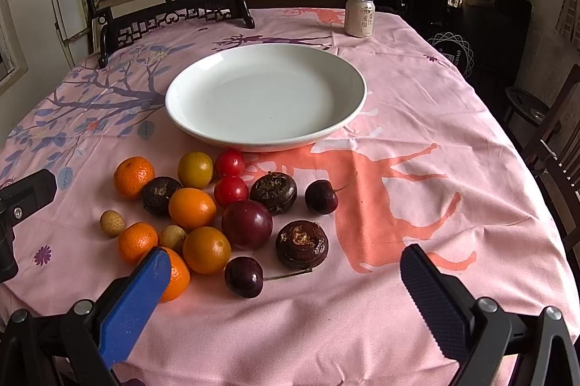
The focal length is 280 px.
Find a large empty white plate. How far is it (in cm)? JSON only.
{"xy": [266, 97], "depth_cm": 35.6}
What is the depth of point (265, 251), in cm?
21.2
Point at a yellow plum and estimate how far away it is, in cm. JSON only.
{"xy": [195, 169], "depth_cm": 24.1}
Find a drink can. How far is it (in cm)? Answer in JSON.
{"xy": [360, 16], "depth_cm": 50.8}
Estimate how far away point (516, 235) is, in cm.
18.7
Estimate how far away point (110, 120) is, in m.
0.343
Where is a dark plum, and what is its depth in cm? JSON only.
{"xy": [247, 224], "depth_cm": 19.8}
